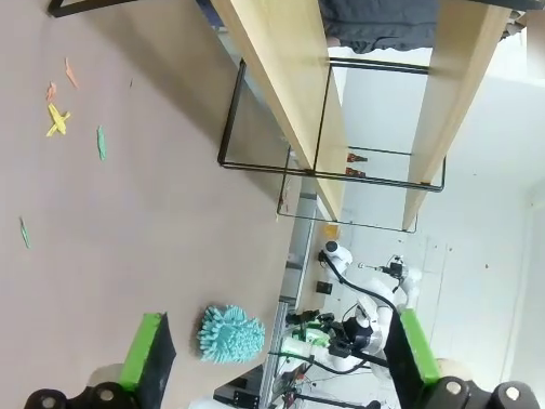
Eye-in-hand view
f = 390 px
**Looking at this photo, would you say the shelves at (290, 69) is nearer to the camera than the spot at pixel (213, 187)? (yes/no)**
Yes.

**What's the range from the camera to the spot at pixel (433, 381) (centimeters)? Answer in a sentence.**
The spot at pixel (433, 381) is at a depth of 9.6 centimeters.

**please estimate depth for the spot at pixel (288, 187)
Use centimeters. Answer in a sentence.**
Looking through the camera, the spot at pixel (288, 187) is about 103.7 centimeters away.

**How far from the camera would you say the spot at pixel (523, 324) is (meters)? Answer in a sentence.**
Seen from the camera, the spot at pixel (523, 324) lies at a depth of 2.280 meters.

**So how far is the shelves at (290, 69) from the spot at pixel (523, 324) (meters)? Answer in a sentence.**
Going straight from the shelves at (290, 69) to the spot at pixel (523, 324) covers 2.745 meters.

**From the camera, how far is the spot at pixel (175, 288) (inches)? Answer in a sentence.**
Seen from the camera, the spot at pixel (175, 288) lies at a depth of 21.4 inches.

